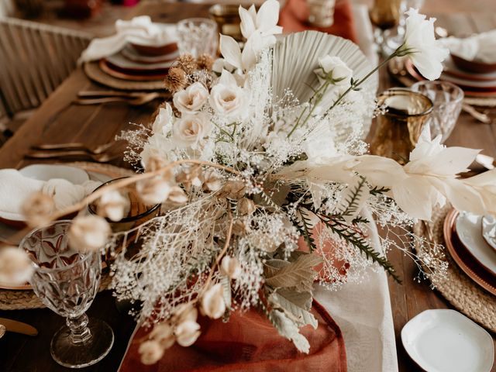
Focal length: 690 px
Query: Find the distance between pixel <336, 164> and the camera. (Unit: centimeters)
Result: 107
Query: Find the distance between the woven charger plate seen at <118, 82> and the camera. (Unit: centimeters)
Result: 175
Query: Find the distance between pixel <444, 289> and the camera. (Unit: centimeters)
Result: 121
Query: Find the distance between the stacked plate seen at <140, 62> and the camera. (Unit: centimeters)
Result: 179
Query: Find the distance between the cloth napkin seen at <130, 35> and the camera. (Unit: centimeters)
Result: 179
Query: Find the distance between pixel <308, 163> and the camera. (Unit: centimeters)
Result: 110
